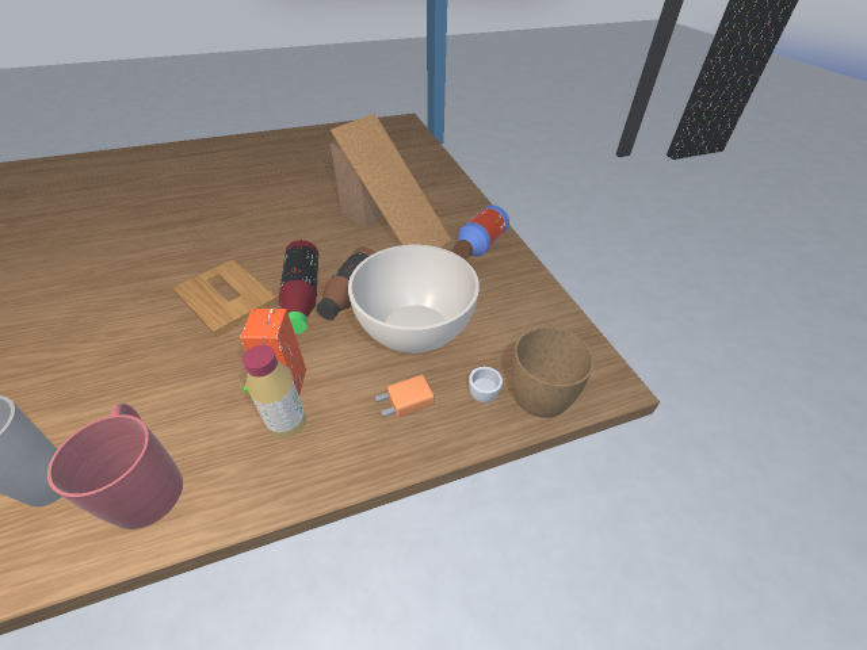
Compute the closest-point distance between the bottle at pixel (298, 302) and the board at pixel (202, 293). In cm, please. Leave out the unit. 1.1
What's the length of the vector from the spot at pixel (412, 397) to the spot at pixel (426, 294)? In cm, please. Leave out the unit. 18.5
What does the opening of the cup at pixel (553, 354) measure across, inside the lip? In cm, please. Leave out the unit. 8.2
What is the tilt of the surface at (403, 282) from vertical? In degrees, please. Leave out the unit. 29
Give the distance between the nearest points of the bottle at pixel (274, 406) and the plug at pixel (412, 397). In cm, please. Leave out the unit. 8.3
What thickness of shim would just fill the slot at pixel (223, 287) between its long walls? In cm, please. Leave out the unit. 2.1
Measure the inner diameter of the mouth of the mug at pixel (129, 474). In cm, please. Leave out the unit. 7.3
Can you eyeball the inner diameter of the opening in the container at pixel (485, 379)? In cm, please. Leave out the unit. 3.3
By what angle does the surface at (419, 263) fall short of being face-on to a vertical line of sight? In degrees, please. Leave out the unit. 77
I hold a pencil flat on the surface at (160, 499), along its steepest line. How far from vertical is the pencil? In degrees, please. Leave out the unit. 5
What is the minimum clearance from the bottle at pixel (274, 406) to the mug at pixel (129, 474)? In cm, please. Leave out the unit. 8.9
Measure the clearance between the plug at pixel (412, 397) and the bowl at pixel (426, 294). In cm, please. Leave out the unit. 2.9
